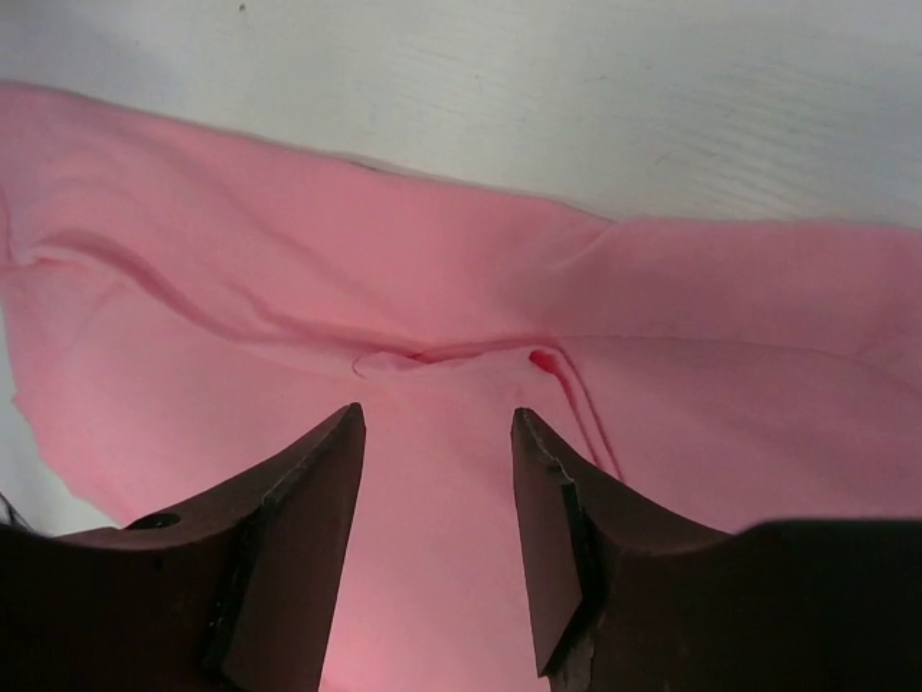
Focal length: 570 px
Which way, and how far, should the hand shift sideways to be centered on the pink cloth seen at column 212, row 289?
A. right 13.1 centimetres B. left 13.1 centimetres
B
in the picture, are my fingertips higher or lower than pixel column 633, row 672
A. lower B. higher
B
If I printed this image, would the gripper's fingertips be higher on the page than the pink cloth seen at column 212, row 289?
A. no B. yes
A
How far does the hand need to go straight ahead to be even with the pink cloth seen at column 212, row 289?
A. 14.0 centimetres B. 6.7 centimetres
A
